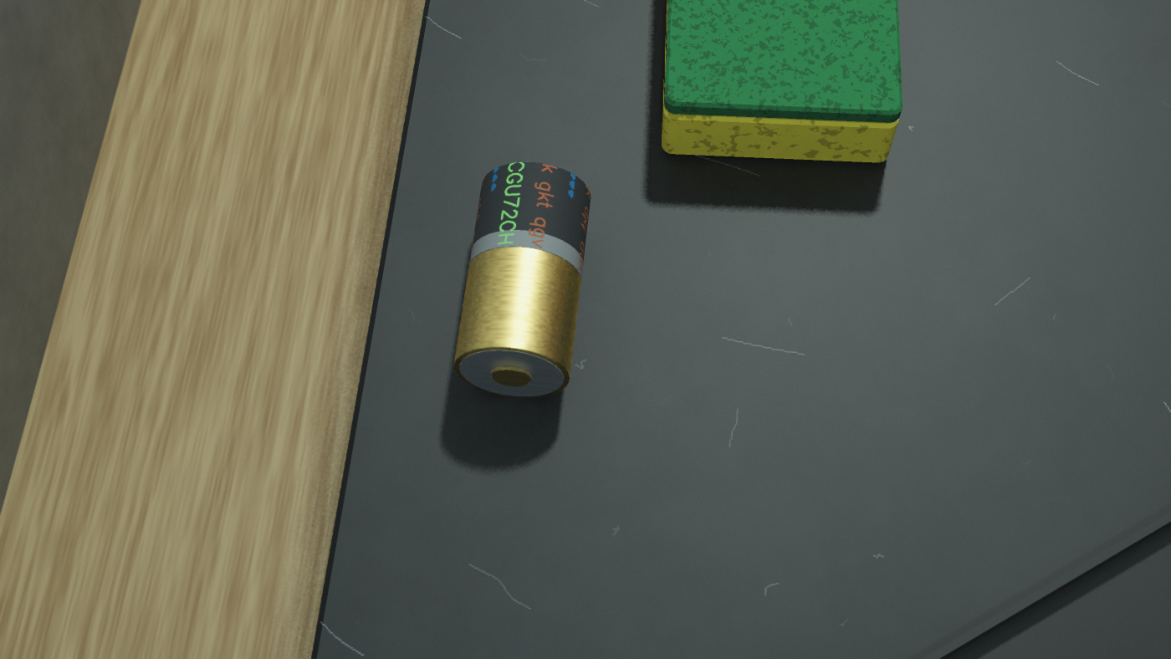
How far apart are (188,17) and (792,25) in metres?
0.91

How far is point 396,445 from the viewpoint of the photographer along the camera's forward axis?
0.47 metres

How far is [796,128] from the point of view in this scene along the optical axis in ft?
1.61

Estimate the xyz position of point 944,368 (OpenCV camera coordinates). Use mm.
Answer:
(106, 11, 476)

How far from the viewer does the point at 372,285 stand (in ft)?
3.92

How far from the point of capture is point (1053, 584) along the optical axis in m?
0.43

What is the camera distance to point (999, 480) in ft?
1.51

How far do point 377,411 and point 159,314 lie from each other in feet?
2.49

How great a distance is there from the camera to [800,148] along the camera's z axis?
1.644 feet

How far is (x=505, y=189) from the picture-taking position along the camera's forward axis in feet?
1.53

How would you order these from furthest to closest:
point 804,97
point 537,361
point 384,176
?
point 384,176, point 804,97, point 537,361

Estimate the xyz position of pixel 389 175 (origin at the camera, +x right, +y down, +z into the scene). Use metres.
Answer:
(-0.150, -0.118, 1.240)

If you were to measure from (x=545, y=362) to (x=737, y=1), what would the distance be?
136mm

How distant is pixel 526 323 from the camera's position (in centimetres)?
44.6

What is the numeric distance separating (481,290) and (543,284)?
0.69 inches

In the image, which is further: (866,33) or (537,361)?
(866,33)

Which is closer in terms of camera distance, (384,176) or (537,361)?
(537,361)

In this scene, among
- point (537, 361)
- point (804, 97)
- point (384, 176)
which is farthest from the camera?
point (384, 176)

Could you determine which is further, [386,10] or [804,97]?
[386,10]

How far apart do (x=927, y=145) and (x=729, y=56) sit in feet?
0.23

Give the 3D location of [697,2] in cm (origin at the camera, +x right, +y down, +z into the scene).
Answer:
(3.5, -10.2, 50.1)

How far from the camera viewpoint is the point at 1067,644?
17.11 inches

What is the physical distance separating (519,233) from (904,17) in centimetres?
16.4
